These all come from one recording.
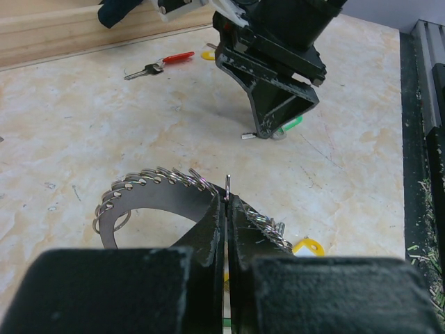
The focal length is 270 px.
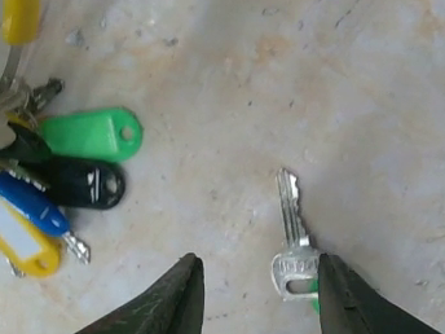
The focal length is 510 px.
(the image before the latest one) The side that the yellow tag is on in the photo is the right.
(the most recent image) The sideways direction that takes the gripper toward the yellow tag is left.
